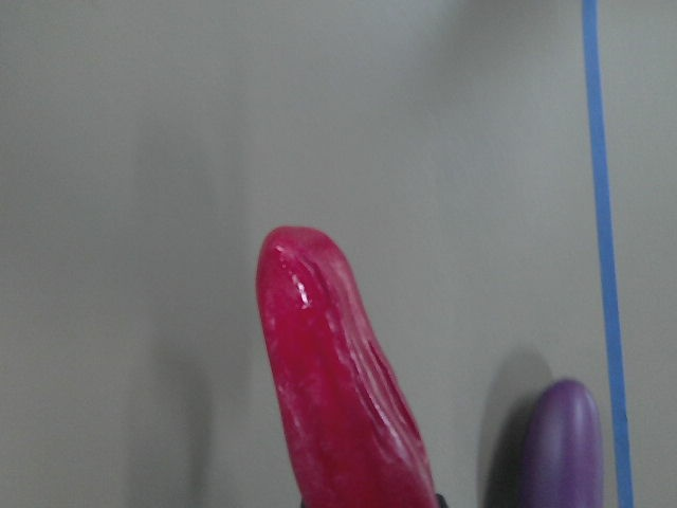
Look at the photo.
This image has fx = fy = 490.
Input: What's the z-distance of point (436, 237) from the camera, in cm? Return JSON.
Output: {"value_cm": 27.0}
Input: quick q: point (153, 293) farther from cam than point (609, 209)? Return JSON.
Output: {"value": false}
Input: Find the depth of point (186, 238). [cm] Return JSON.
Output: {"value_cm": 24.3}
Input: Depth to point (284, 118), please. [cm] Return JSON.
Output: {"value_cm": 26.0}
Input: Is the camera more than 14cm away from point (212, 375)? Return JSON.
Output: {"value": true}
